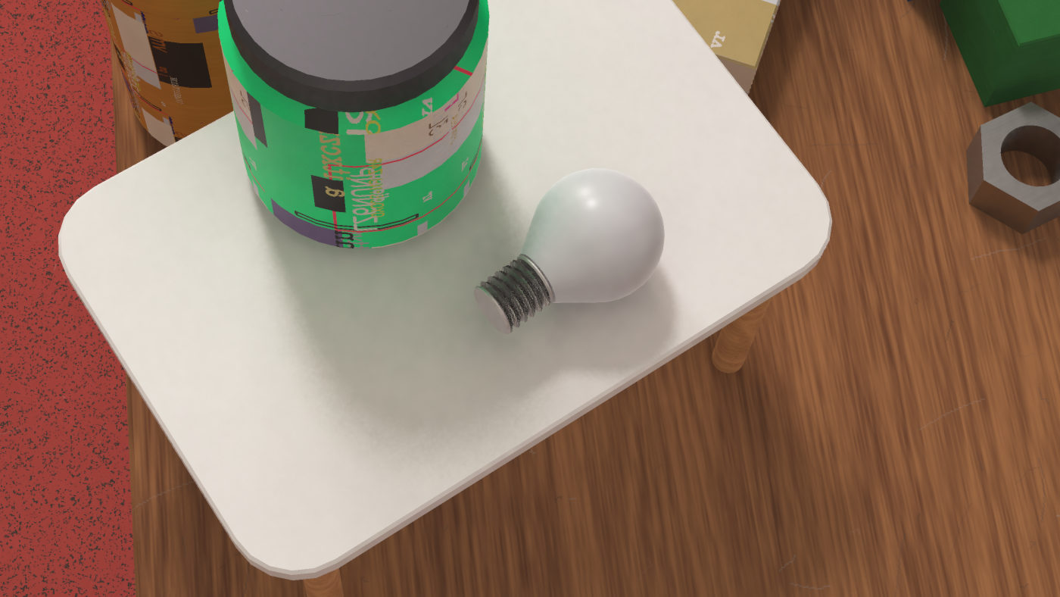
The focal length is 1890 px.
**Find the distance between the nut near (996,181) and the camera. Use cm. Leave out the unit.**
68.0

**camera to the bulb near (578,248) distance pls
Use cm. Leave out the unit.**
53.0

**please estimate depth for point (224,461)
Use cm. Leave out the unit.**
53.6

